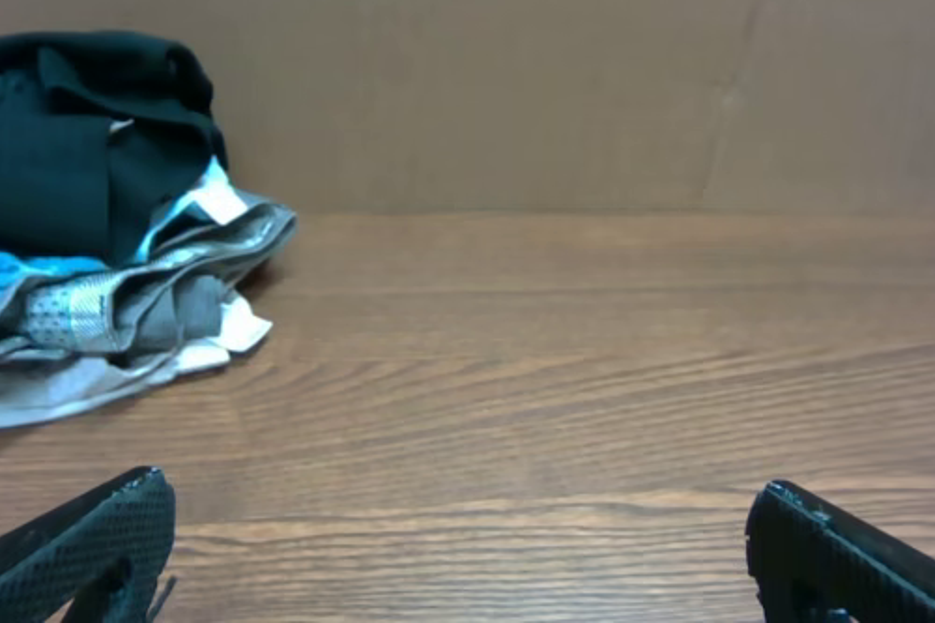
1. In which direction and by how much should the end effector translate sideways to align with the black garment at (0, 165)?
0.228 m to the left
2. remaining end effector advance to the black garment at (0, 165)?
0.220 m
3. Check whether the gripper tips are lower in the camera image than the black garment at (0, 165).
yes
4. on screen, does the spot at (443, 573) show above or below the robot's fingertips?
below
